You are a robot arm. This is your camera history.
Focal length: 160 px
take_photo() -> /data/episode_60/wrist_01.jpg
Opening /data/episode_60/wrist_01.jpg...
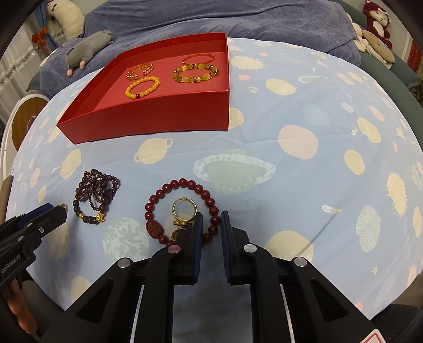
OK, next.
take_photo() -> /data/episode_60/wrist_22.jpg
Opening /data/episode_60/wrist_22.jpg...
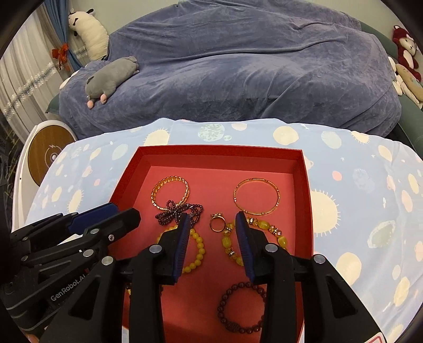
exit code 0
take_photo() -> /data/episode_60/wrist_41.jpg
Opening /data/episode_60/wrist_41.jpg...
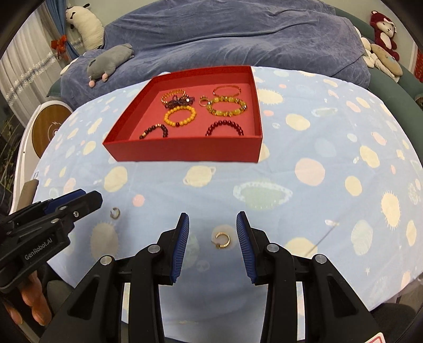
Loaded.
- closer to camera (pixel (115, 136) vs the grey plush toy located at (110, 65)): Pixel (115, 136)
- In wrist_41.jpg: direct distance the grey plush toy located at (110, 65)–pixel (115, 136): 1.011 meters
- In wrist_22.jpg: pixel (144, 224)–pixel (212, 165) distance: 0.132 meters
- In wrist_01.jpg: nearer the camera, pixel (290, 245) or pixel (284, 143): Pixel (290, 245)
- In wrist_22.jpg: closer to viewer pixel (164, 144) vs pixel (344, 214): Pixel (344, 214)
